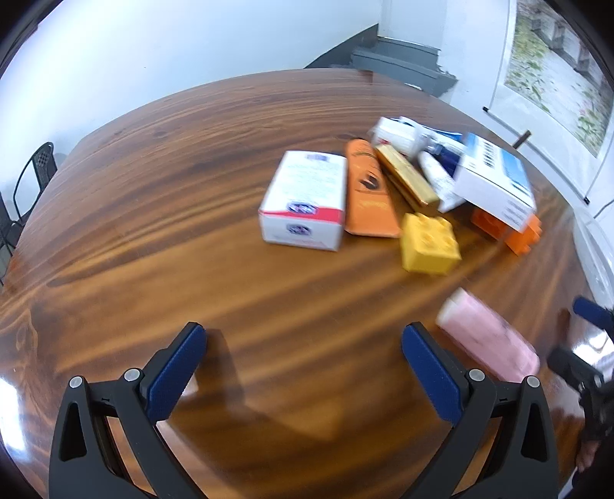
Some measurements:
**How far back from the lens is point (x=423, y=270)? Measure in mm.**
134 millimetres or so.

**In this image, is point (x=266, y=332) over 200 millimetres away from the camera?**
no

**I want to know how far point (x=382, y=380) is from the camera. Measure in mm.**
That's 101 millimetres.

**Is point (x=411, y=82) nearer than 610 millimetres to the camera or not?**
no

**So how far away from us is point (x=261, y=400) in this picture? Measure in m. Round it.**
Estimated at 0.10 metres.

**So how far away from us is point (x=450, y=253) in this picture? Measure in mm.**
About 122 millimetres.

